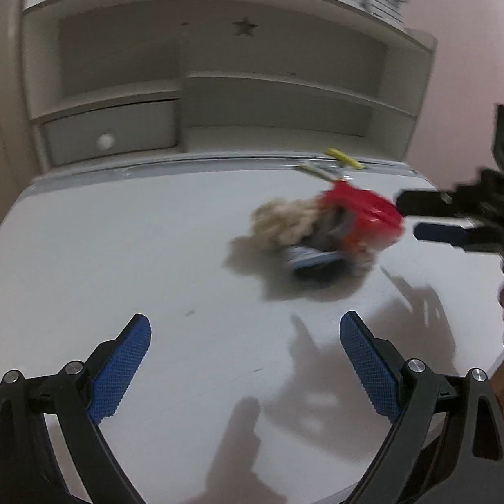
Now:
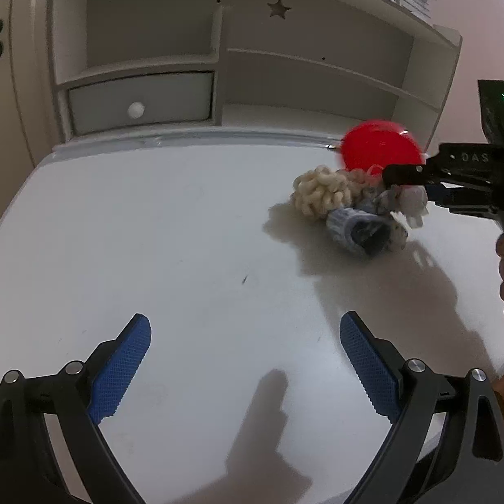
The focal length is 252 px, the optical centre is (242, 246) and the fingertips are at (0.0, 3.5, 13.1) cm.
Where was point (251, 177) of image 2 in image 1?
[212, 208]
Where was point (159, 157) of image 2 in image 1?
[128, 189]
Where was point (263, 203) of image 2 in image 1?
[224, 235]
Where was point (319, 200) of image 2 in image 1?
[276, 235]
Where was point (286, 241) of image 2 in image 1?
[244, 275]
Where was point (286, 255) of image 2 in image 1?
[244, 287]
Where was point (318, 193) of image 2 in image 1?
[275, 228]
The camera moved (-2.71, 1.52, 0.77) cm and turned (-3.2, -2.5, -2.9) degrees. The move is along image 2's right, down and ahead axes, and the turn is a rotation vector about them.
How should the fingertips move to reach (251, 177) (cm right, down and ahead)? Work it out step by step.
Match in image 1: (212, 208)
Lens distortion: small
Without the rotation = (212, 208) rotated by (3.2, 2.5, 2.9) degrees = (225, 192)
Parallax in x = 225 - 251 = -26 px
Pixels from centre = 225 - 242 = -17 px
Depth = (focal length * move right - pixels from centre * move ahead) / parallax = (252 * (-2.71) - (-17) * 0.77) / (-26) = (-682.92 - (-13.09)) / (-26) = -669.83 / (-26) = 25.8 cm
Right of the camera ≈ 1.0 cm
Down from the camera ≈ -7.3 cm
Offset = (right, down, depth) - fingertips = (1.0, -7.3, 25.8) - (0.0, 3.5, 13.1) = (1.0, -10.8, 12.7) cm
Between the fingers? no
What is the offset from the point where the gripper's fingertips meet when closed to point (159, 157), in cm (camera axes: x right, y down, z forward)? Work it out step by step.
Match in image 1: (128, 189)
Lens distortion: too large to triangulate
Depth by eye ≈ 28.2 cm
Right of the camera ≈ -10.1 cm
Down from the camera ≈ -10.9 cm
Offset = (right, down, depth) - fingertips = (-10.1, -10.9, 28.2) - (0.0, 3.5, 13.1) = (-10.1, -14.4, 15.1) cm
Between the fingers? no
